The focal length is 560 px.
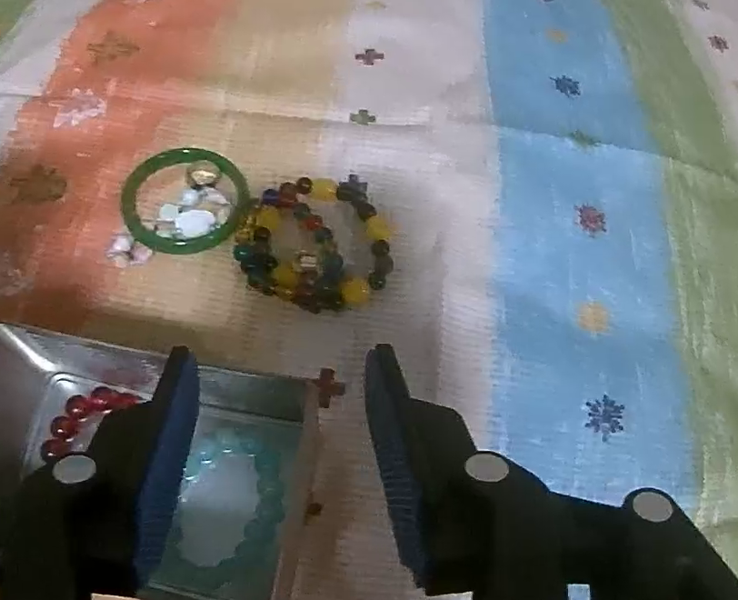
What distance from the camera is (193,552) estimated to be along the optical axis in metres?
0.220

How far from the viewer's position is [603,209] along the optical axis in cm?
31.2

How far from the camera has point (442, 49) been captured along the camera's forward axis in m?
0.364

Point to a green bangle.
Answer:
(186, 201)

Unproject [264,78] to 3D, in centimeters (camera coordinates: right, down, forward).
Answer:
(-6.7, -14.5, 34.2)

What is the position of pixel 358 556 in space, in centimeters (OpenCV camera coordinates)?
(-0.1, 11.1, 22.4)

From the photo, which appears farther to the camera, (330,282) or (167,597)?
(330,282)

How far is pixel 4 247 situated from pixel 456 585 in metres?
0.304

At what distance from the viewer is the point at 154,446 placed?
84 millimetres

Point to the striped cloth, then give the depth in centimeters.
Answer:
[563, 45], 37.7 centimeters

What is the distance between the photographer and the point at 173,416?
9.5 centimetres

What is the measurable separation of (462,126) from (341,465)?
21.0 cm

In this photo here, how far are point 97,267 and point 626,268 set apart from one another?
0.294 m

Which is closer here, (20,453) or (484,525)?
(484,525)

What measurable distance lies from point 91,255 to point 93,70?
0.156 m

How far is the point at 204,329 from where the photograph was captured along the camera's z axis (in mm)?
269

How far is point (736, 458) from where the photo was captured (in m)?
0.250

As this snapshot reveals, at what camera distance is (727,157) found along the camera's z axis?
0.345 metres

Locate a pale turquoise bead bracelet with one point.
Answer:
(218, 508)

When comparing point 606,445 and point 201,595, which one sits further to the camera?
point 606,445
